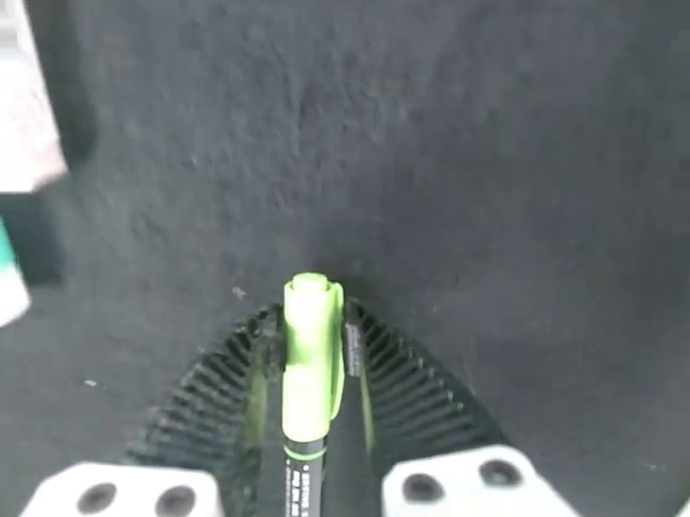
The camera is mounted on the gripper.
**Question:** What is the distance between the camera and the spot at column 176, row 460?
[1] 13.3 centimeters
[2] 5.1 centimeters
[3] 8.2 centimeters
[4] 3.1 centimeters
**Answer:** [3] 8.2 centimeters

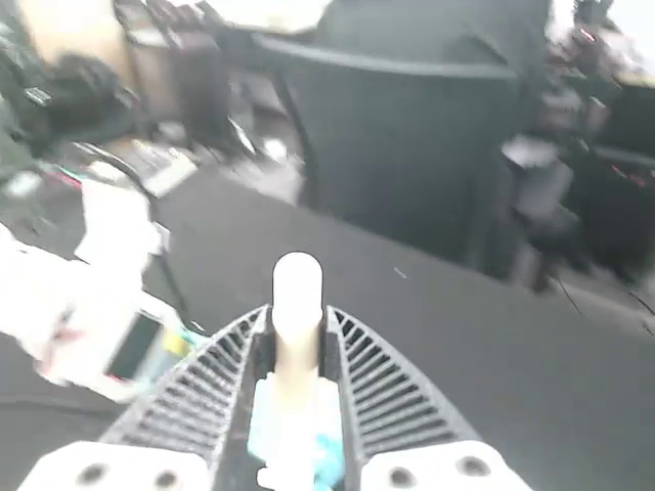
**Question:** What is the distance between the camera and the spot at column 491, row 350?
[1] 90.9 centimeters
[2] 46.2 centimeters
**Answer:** [2] 46.2 centimeters

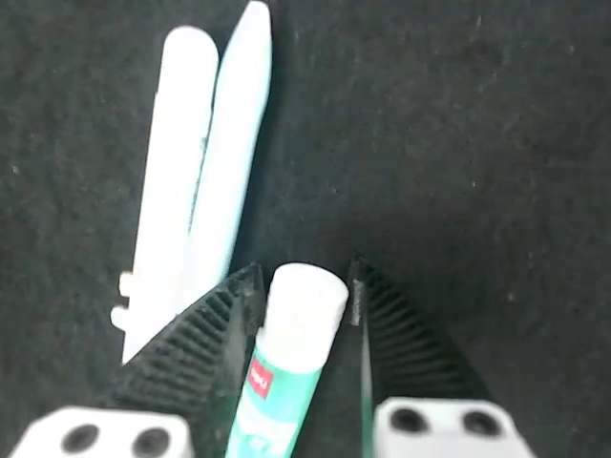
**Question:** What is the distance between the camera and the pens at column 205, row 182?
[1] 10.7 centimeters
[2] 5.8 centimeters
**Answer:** [1] 10.7 centimeters

